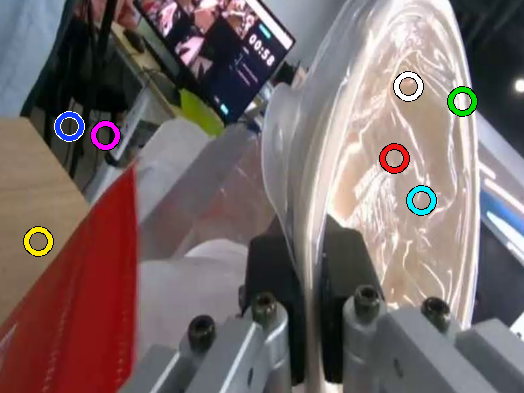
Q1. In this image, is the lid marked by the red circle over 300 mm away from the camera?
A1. No.

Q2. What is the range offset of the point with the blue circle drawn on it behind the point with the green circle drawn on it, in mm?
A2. 1326 mm.

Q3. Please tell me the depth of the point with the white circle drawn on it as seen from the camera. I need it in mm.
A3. 179 mm.

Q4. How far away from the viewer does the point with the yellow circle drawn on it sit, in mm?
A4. 442 mm.

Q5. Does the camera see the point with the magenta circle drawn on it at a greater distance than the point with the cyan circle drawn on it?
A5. Yes.

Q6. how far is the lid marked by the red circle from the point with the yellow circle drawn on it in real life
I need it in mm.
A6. 460 mm.

